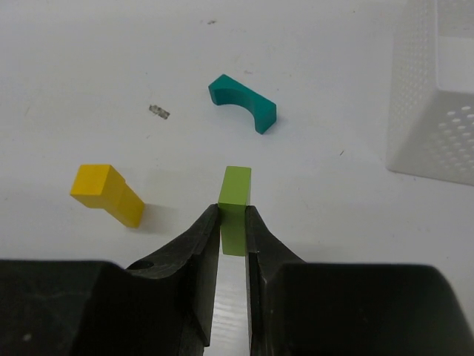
(1) Suppose the lime-green block seen at column 234, row 198 got nudged directly toward the yellow block seen at column 99, row 187. Would it move to the left or right in the image?
Solution: left
(2) After swapping the lime-green block seen at column 234, row 198 with the yellow block seen at column 99, row 187, is the yellow block seen at column 99, row 187 on the right or left side of the lime-green block seen at column 234, row 198, as seen by the camera?
Solution: right
(3) Moving straight at a fixed speed, which of the yellow block seen at column 99, row 187 or the lime-green block seen at column 234, row 198 would take the camera fewer seconds to touch?
Solution: the lime-green block
